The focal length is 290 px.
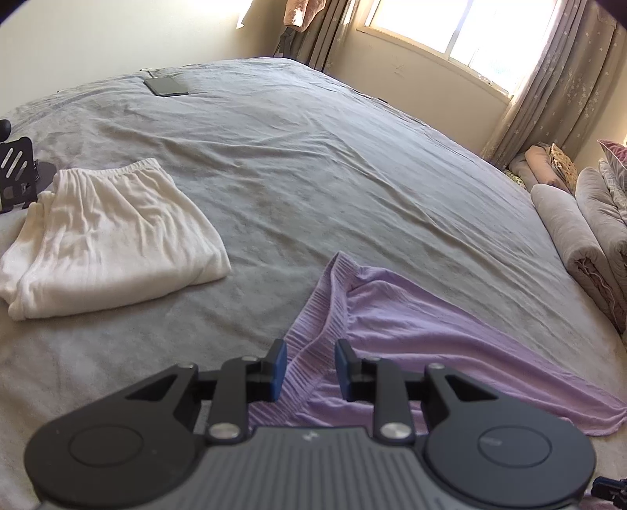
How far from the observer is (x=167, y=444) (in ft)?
0.17

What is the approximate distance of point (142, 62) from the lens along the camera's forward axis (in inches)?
42.87

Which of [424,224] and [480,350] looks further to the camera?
[424,224]

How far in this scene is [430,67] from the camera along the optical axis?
1756 mm

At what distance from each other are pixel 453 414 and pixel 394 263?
0.892 ft

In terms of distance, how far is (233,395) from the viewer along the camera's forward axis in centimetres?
7.5

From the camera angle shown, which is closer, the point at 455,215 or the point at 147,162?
the point at 147,162

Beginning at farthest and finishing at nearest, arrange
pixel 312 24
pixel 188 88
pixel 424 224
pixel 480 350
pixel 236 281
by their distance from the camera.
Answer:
pixel 312 24, pixel 188 88, pixel 424 224, pixel 480 350, pixel 236 281

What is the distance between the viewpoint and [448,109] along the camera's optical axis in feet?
6.24

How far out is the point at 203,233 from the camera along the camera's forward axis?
0.785ft

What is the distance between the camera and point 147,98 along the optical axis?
0.46 metres

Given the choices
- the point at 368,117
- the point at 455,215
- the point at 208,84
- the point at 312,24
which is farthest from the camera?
the point at 312,24

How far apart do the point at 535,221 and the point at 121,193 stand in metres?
1.14

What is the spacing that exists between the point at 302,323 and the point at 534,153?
2.29 m

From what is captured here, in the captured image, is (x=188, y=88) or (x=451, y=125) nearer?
(x=188, y=88)

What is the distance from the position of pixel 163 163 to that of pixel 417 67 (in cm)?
237.7

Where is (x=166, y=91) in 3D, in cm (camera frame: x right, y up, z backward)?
(-32.9, 42.2, -51.4)

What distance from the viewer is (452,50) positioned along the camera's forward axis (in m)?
1.65

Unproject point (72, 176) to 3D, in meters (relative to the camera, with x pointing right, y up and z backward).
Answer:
(-0.219, 0.092, -0.192)

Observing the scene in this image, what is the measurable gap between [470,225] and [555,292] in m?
0.25

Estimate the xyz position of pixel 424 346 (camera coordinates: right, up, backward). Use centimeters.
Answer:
(10.1, -6.2, -23.7)

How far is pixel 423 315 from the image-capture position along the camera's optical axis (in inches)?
10.87

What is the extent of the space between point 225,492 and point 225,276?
7.91 inches
